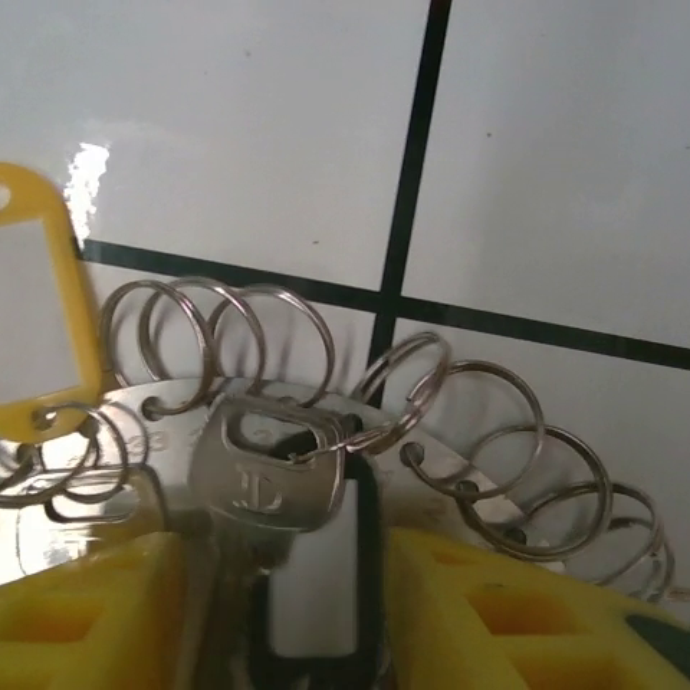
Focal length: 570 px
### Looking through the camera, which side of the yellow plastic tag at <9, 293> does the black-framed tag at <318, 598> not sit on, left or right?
left

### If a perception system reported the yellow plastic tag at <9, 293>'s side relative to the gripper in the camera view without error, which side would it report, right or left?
left

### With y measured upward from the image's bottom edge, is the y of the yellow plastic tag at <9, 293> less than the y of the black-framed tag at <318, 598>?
no

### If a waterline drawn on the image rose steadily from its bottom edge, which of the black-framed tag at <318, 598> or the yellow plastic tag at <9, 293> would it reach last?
the yellow plastic tag

